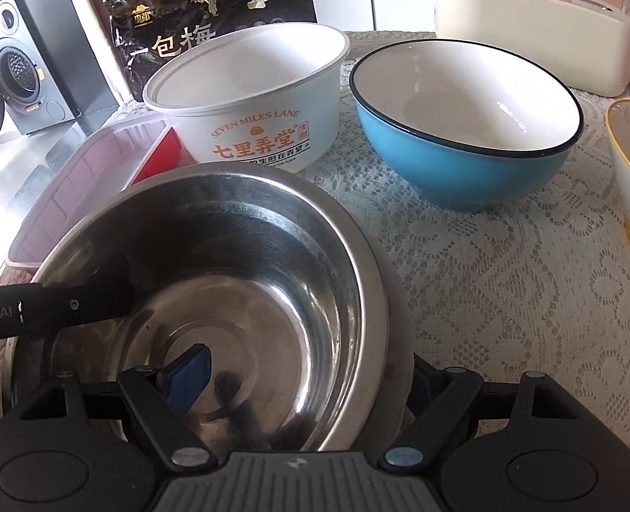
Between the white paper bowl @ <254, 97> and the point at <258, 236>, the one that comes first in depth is the point at <258, 236>.
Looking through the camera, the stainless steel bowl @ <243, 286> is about 16.3 cm away.
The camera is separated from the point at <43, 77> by 124.9 cm.
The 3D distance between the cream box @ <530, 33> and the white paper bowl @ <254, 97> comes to 30.5 cm.
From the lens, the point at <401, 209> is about 22.2 cm away.
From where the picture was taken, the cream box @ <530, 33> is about 27.1 cm away.
